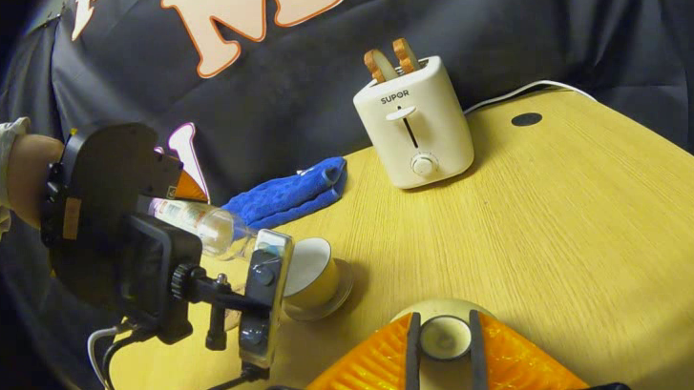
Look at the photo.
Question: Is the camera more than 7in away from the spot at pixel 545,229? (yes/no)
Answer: yes

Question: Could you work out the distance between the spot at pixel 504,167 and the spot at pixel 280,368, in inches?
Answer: The distance is about 14.8in.

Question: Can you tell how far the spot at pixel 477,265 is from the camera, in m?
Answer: It's 0.240m away.

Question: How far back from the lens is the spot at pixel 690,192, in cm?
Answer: That's 14.0cm.

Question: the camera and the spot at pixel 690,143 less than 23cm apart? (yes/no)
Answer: no

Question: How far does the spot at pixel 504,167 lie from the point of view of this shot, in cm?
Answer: That's 35.1cm.

